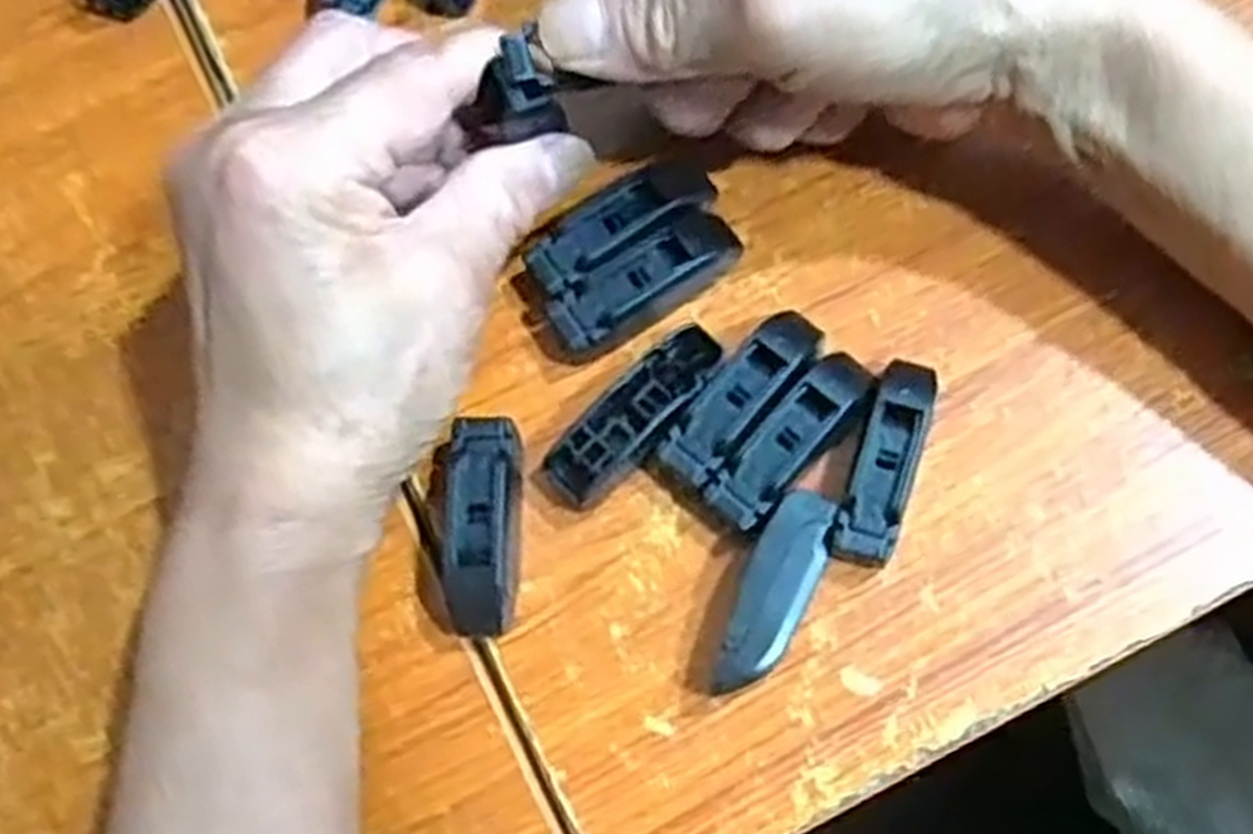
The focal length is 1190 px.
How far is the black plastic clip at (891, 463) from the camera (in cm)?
31.2
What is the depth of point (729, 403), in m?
0.309
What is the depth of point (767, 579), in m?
0.295
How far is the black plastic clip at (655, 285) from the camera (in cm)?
32.5
